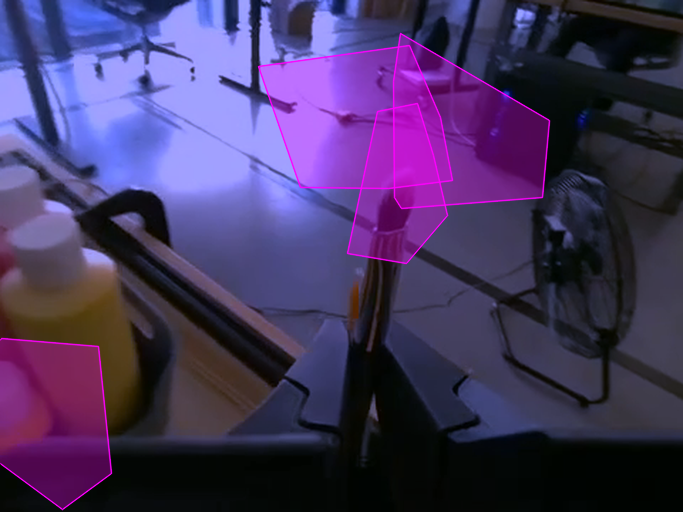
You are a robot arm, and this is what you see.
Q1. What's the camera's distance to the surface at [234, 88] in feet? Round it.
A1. 11 ft

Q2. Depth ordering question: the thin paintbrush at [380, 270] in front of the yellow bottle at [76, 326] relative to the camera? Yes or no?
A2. yes

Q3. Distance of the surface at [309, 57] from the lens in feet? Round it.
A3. 13 ft

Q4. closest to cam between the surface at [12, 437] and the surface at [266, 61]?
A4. the surface at [12, 437]

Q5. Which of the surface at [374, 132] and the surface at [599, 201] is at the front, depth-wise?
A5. the surface at [599, 201]

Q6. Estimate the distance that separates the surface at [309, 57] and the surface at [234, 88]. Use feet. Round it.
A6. 3 ft

